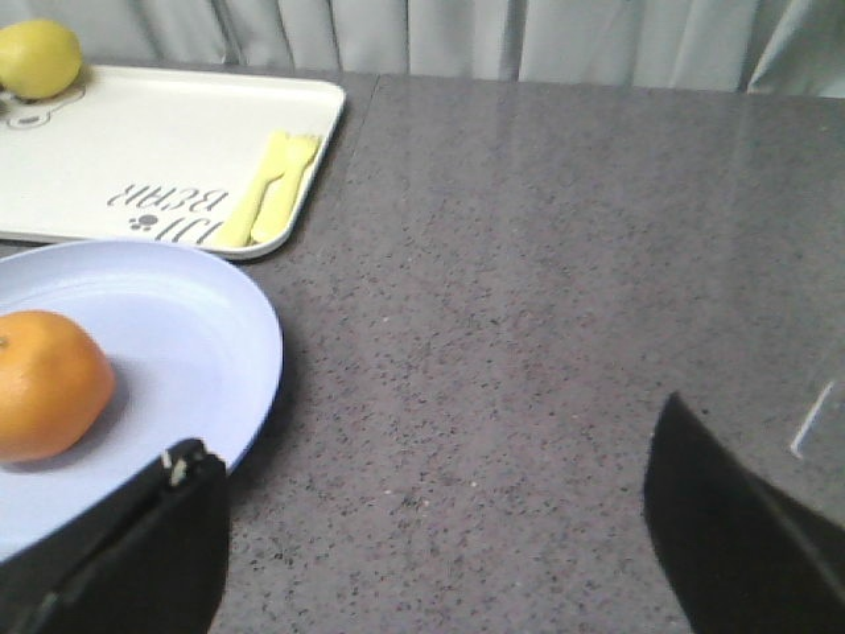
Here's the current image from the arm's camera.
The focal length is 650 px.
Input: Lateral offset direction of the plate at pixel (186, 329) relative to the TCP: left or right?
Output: left
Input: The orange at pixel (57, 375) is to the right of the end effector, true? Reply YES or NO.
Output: NO
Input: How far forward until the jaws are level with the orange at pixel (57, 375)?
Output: 17.1 cm
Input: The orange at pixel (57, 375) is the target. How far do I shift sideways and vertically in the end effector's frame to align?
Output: 17.0 cm to the left / 6.7 cm down
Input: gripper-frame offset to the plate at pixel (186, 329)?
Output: 14.2 cm to the left / 8.0 cm down / 25.8 cm forward
